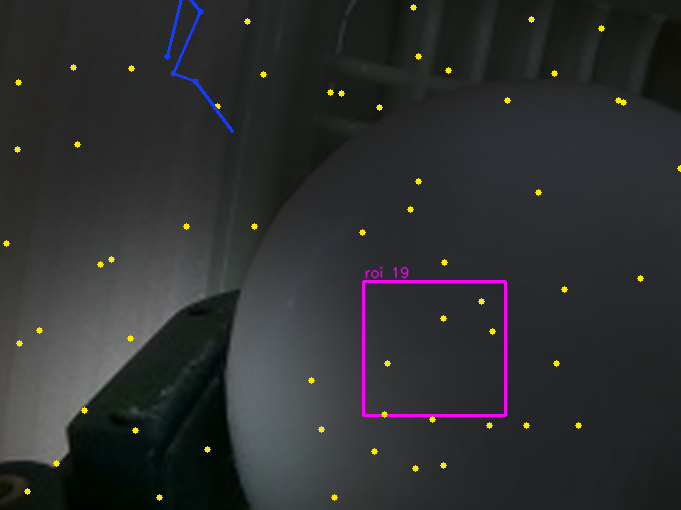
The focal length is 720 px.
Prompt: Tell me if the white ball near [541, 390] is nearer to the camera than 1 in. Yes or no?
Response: no

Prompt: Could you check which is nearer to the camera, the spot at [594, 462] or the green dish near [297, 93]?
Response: the spot at [594, 462]

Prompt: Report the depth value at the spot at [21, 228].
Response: approximately 5.9 in

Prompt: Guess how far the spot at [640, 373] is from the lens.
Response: approximately 2.5 in

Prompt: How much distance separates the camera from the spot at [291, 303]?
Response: approximately 2.8 in

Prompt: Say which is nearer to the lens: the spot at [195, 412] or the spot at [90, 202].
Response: the spot at [195, 412]

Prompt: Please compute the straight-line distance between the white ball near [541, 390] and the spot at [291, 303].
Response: approximately 1.0 in

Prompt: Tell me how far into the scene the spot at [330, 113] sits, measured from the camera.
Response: approximately 4.8 in

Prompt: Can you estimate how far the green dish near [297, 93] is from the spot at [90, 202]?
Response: approximately 2.2 in

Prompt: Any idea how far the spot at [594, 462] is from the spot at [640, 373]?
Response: approximately 0.4 in

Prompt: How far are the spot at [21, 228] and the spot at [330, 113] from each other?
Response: approximately 2.7 in

